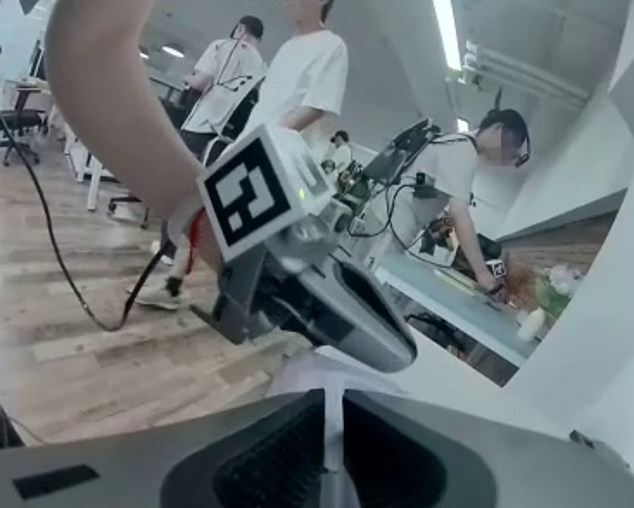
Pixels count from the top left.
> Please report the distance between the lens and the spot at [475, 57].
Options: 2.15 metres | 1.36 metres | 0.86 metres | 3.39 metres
2.15 metres
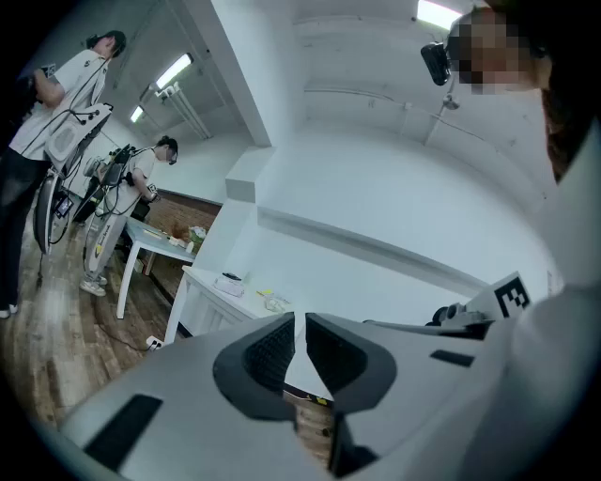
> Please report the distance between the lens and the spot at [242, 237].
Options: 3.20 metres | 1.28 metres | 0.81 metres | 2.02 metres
1.28 metres
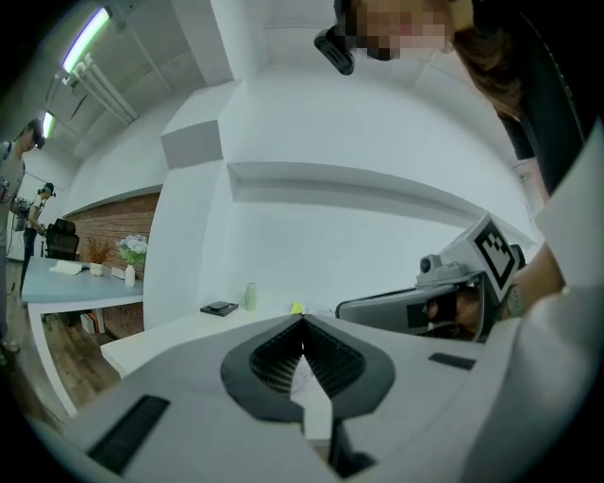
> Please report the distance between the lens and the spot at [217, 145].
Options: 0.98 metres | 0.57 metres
0.57 metres
